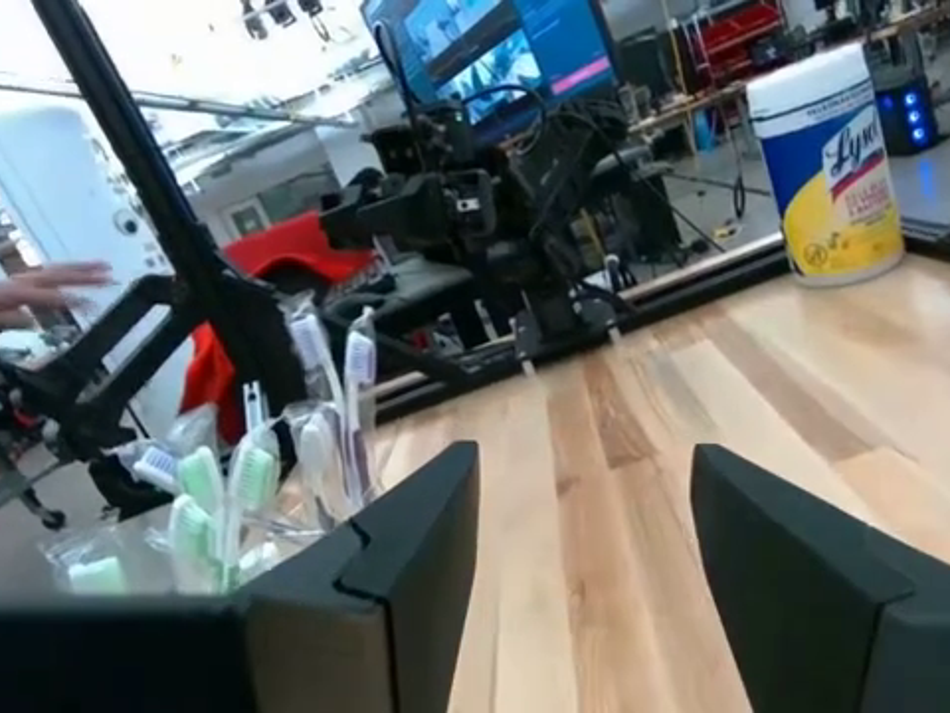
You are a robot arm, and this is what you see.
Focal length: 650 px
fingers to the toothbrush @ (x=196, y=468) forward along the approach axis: 16.7 cm
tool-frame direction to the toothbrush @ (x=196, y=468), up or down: down
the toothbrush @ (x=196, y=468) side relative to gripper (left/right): left
